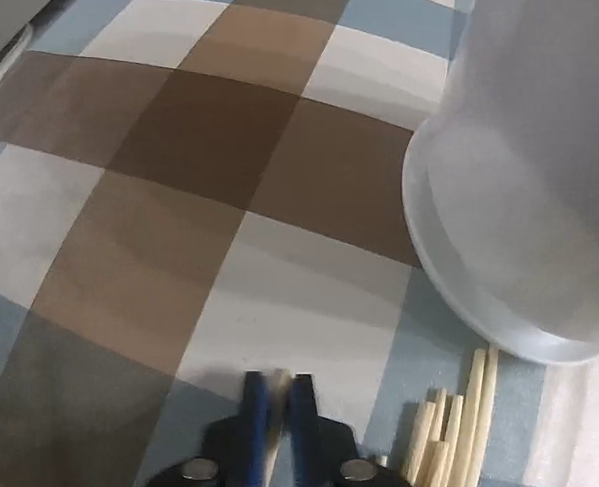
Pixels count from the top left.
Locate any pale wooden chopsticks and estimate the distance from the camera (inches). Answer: (446, 439), 4.7 inches
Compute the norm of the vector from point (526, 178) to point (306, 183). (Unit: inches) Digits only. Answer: 3.6
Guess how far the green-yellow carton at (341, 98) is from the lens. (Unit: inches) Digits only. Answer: No green-yellow carton visible.
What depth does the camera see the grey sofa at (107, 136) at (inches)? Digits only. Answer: No grey sofa visible.
